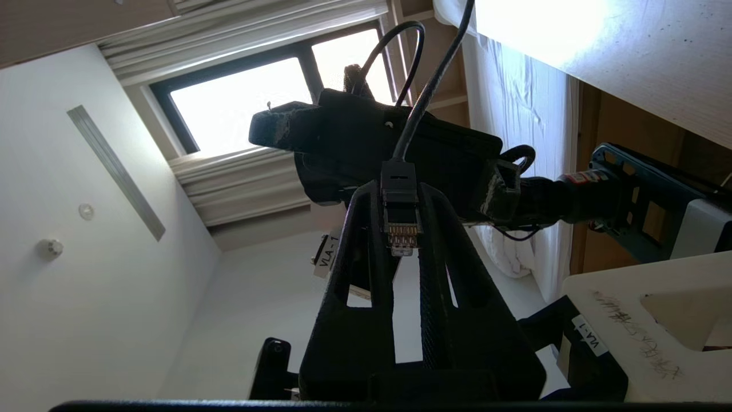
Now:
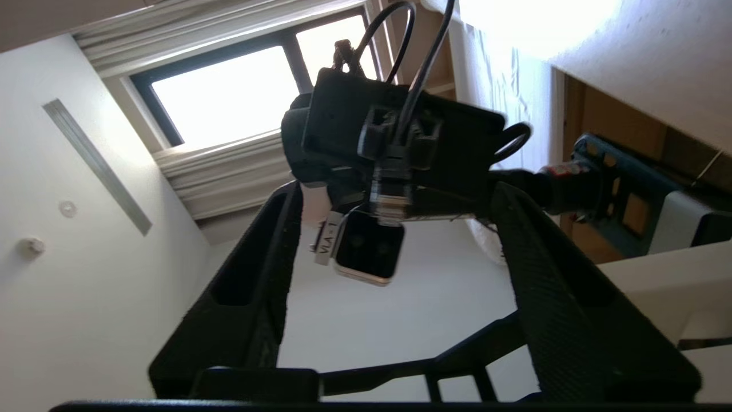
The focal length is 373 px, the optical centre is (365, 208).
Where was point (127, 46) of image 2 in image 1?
[148, 55]
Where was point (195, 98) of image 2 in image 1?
[211, 107]
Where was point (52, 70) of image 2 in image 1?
[77, 78]
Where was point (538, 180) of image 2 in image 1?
[557, 188]
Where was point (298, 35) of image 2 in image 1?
[314, 47]
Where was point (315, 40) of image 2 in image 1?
[331, 52]
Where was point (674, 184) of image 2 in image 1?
[696, 192]
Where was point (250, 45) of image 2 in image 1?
[266, 56]
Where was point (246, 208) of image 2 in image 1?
[259, 215]
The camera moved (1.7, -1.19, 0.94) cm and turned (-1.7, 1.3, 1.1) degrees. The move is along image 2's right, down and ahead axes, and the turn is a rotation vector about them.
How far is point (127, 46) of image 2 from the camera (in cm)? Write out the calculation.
Same point in image 1: (148, 55)
Lens distortion: small
Corrected for the turn = (148, 55) rotated by (1.7, -1.3, -1.1) degrees = (131, 44)
Parallax in x = 131 − 127 = 4 px, too small to triangulate
Depth by eye ≈ 220.1 cm
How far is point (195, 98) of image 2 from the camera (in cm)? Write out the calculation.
Same point in image 1: (211, 107)
Lens distortion: small
Corrected for the turn = (211, 107) rotated by (1.7, -1.3, -1.1) degrees = (198, 97)
Parallax in x = 198 − 195 = 3 px, too small to triangulate
Depth by eye ≈ 256.9 cm
